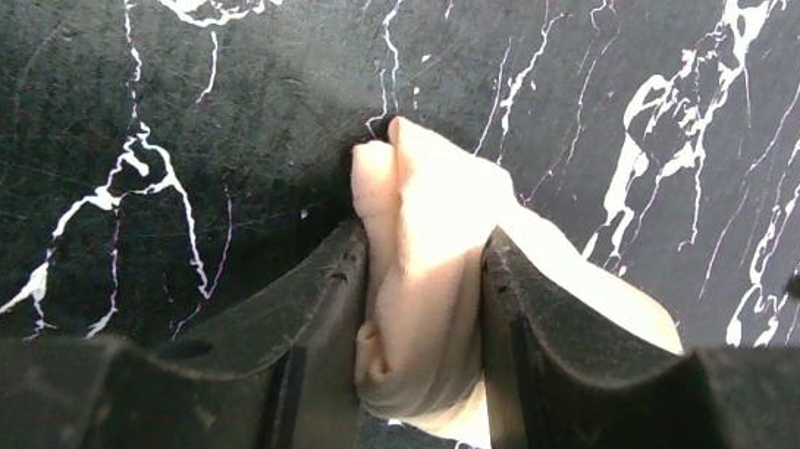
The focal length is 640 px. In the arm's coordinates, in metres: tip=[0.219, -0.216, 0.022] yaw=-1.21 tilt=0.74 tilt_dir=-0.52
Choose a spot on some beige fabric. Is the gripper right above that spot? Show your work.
Beige fabric: at (432, 194)
Where the gripper would land: (396, 213)
Offset right in the picture ≈ -0.006 m (measured in the arm's xy plane; from this camera angle, the point appears right of the landing spot)
Offset up in the picture ≈ 0.016 m
Picture right, in the arm's axes = (cos(yaw), sin(yaw)) = (cos(-1.21), sin(-1.21)) = (0.353, -0.936)
Picture up, in the arm's axes = (-sin(yaw), cos(yaw)) = (0.936, 0.353)
Move = offset right · picture right + offset up · picture up = -0.006 · (0.353, -0.936) + 0.016 · (0.936, 0.353) = (0.013, 0.011) m
New position = tip + move = (0.219, -0.216) + (0.013, 0.011) = (0.232, -0.205) m
Distance to move = √(0.013² + 0.011²) = 0.017 m
Lined up (within 0.02 m)? 0.017 < 0.02, so yes
